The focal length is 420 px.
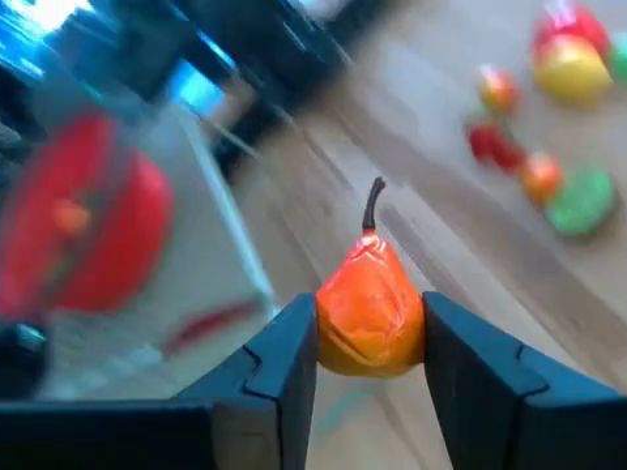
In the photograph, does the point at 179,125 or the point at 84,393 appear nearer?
the point at 84,393

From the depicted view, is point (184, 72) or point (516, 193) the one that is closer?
point (516, 193)

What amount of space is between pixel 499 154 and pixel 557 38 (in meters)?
0.109

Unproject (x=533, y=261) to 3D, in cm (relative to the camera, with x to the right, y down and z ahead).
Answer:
(17.3, 2.1, 32.4)

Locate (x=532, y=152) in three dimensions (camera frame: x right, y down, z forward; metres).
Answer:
(0.189, -0.072, 0.356)

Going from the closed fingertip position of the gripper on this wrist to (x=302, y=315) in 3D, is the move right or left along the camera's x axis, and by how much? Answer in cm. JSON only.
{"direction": "left", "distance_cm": 1.8}

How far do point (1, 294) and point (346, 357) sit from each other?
379mm

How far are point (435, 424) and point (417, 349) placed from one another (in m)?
0.268

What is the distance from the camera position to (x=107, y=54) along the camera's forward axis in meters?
0.839

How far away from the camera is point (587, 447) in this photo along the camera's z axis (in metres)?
0.044

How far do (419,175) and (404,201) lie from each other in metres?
0.030

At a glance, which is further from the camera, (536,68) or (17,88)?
(17,88)

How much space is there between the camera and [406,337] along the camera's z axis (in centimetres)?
9.3

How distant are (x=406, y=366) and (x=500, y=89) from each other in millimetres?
356

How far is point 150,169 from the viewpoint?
1.160 feet

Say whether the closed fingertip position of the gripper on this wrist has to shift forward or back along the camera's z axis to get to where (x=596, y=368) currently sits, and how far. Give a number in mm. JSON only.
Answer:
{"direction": "forward", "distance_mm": 166}

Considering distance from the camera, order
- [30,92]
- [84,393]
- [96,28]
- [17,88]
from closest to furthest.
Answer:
[84,393] → [96,28] → [30,92] → [17,88]

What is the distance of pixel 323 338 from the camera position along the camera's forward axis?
9.7 centimetres

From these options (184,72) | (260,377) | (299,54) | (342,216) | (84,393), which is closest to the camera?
(260,377)

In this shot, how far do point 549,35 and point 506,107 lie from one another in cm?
6.7

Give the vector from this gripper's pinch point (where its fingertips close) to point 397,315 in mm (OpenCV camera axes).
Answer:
(3, 0, -14)

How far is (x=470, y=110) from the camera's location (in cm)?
40.7

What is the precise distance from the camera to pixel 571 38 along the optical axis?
344 mm

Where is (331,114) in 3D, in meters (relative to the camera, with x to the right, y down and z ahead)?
(0.022, -0.150, 0.525)

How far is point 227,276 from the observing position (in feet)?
0.970

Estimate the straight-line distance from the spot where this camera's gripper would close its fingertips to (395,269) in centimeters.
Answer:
1.3

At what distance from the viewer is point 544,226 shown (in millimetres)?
328
